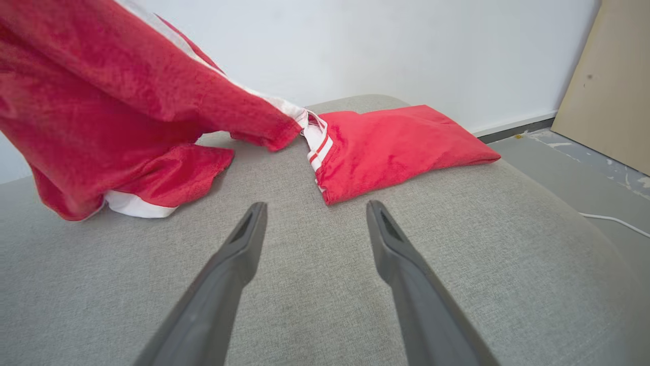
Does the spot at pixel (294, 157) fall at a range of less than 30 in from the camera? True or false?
true
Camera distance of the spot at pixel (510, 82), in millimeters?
766 mm
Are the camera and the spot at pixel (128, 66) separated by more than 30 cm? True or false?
false
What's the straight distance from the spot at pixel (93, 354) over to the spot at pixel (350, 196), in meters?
0.230 m
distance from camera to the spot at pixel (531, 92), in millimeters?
808 mm
